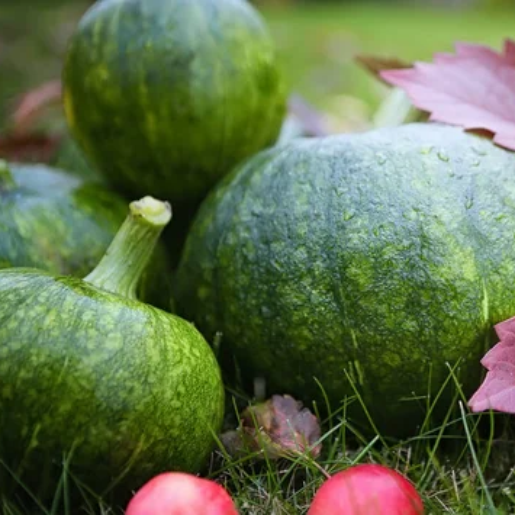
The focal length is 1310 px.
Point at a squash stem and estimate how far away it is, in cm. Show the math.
Position in the image: (132, 247)
Endpoints: (108, 290), (160, 200)
Span in pixels = √((160 - 108)² + (290 - 200)²) = 104 px
True span ≈ 3.7 cm
Depth = focal length · true span / span in pixels = 1310 · 3.7 / 104 = 46.6 cm
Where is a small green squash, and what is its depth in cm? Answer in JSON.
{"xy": [375, 263], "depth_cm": 46.7}
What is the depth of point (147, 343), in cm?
43.3
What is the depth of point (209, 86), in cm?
53.3
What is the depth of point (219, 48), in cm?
53.8
